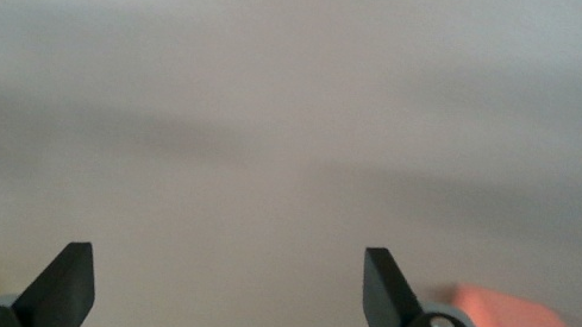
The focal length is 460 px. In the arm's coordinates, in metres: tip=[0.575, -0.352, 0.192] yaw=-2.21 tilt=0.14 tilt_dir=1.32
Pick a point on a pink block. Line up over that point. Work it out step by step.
Pink block: pixel (501, 316)
Where the gripper would land: (278, 140)
Error right in the picture ≈ 0.160 m
Error up in the picture ≈ -0.120 m
Picture right, in the arm's axes = (cos(yaw), sin(yaw)) = (cos(-2.21), sin(-2.21)) = (-0.597, -0.803)
Picture up, in the arm's axes = (-sin(yaw), cos(yaw)) = (0.803, -0.597)
Move = error right × picture right + error up × picture up = 0.160 × (-0.597, -0.803) + (-0.120) × (0.803, -0.597) = (-0.192, -0.057) m
Target = tip + move = (0.575, -0.352) + (-0.192, -0.057) = (0.383, -0.409) m
Length of the move = √((-0.192)² + (-0.057)²) = 0.200 m
Lined up before the move (within 0.02 m)? 0.200 ≥ 0.02, so no
